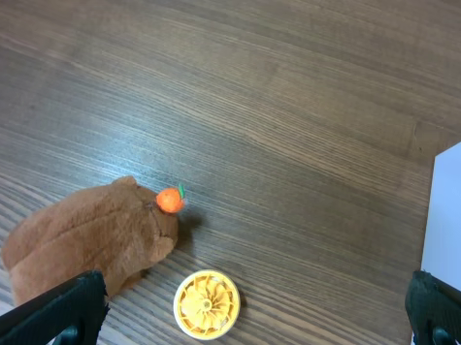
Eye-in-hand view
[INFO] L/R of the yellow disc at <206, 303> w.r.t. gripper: left
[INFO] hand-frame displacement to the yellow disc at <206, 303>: 0.039 m to the left / 0.124 m down / 0.103 m forward
